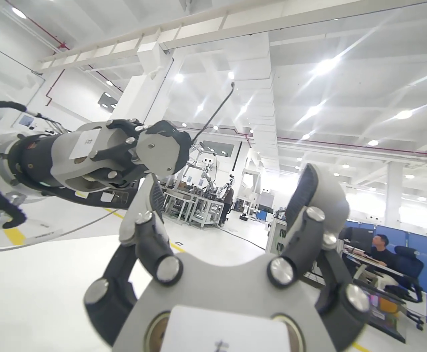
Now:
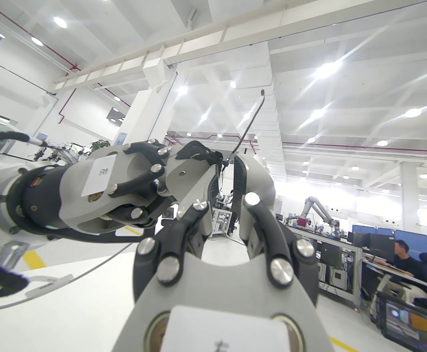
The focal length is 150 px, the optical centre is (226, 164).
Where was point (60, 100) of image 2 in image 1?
[47, 80]
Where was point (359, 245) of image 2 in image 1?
[341, 238]
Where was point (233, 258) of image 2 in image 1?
[224, 248]
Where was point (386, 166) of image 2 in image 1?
[375, 165]
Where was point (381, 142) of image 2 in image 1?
[372, 142]
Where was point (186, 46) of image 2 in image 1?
[184, 31]
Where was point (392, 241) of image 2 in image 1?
[371, 235]
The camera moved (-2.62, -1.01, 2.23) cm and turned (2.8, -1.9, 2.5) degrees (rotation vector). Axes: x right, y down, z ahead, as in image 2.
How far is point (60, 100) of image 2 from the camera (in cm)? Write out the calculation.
In image 1: (47, 80)
Lens distortion: small
Without the rotation = (47, 80) rotated by (-2.8, 1.9, -2.5) degrees = (60, 99)
Disparity in y = 99 − 100 = -1 px, too small to triangulate
Depth ≈ 538.7 cm
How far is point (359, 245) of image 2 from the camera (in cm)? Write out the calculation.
In image 1: (341, 238)
Lens distortion: small
Without the rotation = (341, 238) rotated by (-2.8, 1.9, -2.5) degrees = (356, 244)
Disparity in x = 356 − 359 = -3 px, too small to triangulate
Depth ≈ 272.8 cm
